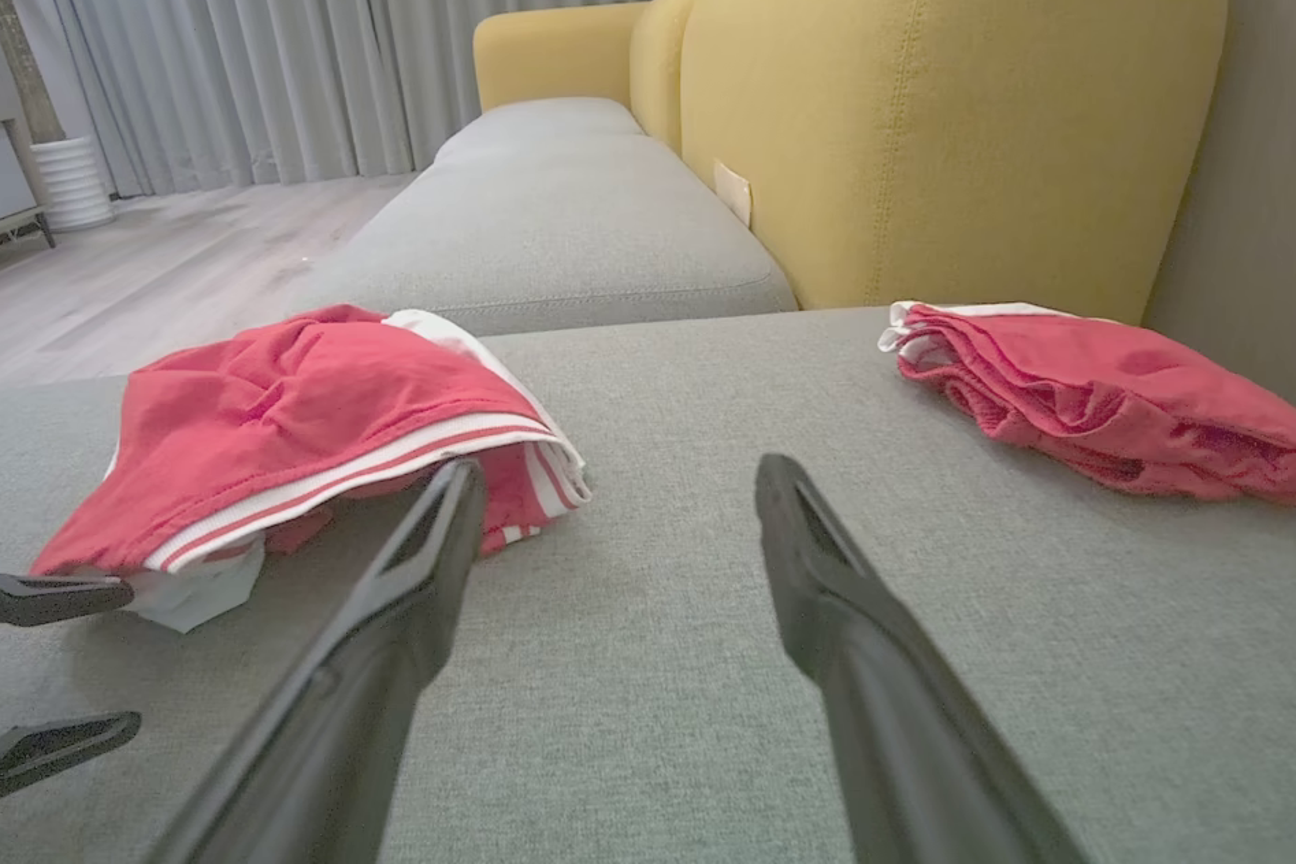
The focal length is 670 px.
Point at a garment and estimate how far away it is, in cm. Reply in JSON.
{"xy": [296, 416], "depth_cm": 23.1}
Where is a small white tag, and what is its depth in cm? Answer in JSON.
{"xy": [734, 184], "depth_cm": 101.6}
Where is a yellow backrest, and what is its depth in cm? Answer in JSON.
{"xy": [953, 54], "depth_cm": 52.0}
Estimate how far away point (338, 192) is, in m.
3.21
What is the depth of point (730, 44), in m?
1.02
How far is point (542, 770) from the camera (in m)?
0.19
